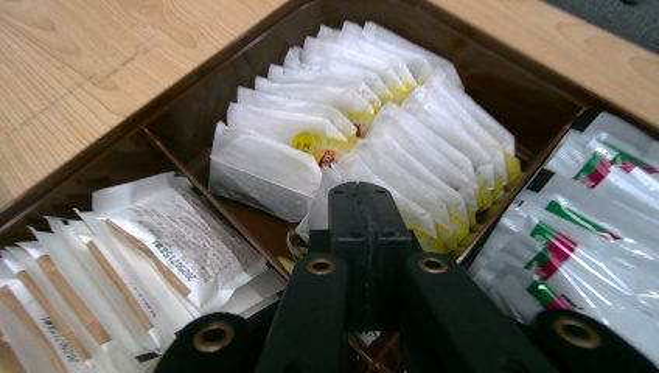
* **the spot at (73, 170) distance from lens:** 0.127 m.
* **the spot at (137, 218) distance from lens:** 0.127 m.
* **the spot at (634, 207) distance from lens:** 0.115 m.
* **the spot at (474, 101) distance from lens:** 0.166 m.
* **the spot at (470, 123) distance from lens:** 0.150 m.
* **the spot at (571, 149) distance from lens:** 0.123 m.
